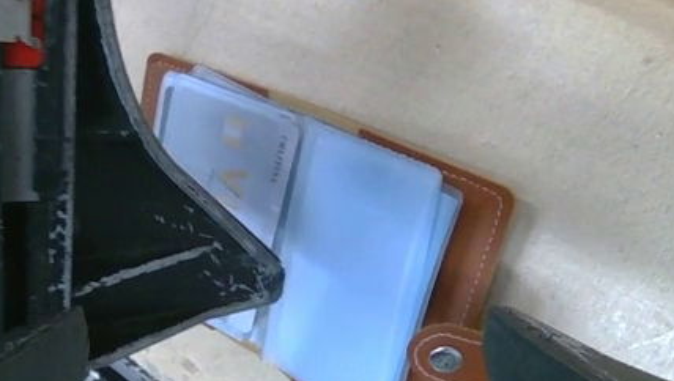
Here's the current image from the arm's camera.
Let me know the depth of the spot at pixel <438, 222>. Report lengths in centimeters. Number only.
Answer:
21
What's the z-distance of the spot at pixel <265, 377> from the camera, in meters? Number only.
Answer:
0.28
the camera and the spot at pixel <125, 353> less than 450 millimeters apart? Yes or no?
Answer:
yes
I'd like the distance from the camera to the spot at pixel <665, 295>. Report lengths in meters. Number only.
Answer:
0.20
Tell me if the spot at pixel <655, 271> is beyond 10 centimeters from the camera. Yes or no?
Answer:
yes
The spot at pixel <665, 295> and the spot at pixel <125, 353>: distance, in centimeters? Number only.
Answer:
15
